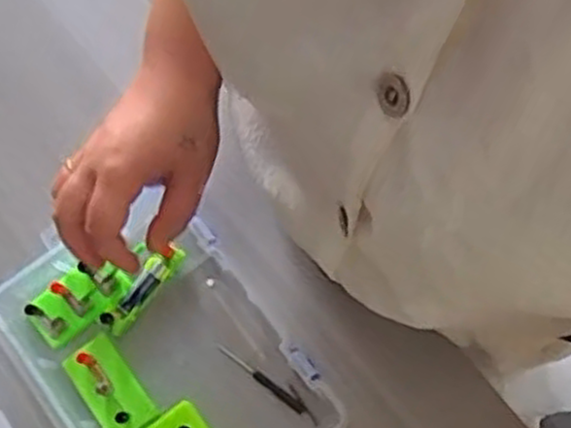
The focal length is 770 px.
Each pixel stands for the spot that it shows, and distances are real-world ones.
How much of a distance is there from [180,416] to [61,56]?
0.33m

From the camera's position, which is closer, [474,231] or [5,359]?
[474,231]

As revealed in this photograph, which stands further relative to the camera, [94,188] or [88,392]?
[88,392]

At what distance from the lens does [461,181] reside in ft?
0.86

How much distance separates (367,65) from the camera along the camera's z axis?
27.9 cm

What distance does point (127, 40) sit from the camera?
0.69 m

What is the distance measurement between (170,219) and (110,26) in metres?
0.26

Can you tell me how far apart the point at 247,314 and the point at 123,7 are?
29.4 centimetres

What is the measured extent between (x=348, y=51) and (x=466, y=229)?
7.7 cm

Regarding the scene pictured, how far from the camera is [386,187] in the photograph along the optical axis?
30.2 centimetres

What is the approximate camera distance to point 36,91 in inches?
26.32

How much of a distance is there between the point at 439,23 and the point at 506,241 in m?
0.08

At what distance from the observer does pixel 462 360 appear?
0.56 m

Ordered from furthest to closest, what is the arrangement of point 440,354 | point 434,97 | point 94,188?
point 440,354 > point 94,188 > point 434,97

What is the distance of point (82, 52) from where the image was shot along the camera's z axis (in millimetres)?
680

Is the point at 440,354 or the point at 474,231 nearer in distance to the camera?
the point at 474,231

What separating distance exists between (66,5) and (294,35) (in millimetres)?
441

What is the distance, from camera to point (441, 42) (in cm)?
25.0

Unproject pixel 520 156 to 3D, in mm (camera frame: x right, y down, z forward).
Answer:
(78, -19, 249)

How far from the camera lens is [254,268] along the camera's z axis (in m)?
0.58

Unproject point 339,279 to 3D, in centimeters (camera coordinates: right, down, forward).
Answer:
(3.1, 3.8, 43.1)

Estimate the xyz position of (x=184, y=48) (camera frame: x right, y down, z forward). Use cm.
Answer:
(-6.0, -9.9, 48.0)

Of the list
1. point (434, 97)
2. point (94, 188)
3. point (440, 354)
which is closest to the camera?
point (434, 97)
